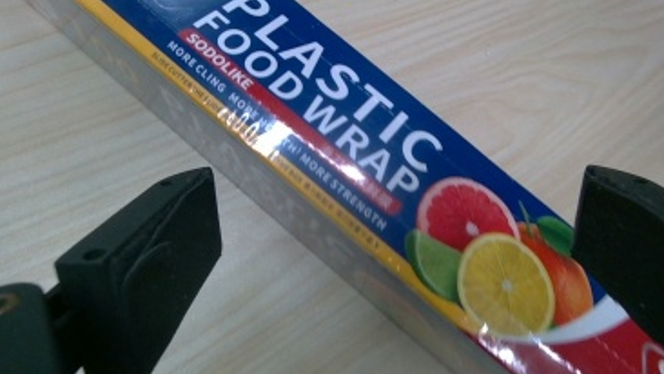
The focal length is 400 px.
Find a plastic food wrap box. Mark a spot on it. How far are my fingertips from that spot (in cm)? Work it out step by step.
Where the fingertips would meet: at (391, 184), depth: about 11.4 cm
Plastic food wrap box: at (356, 167), depth: about 11.7 cm
Ahead = object depth - fingertip depth = 11.7 - 11.4 = 0.3 cm
Right of the fingertips: about -1.0 cm
Down from the fingertips: about -0.5 cm
Total distance = sqrt(ahead^2 + right^2 + down^2) = sqrt(0.3^2 + (-1.0)^2 + (-0.5)^2) = 1.2 cm
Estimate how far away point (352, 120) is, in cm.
12.3
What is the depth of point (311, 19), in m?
0.14
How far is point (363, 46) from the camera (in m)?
0.20
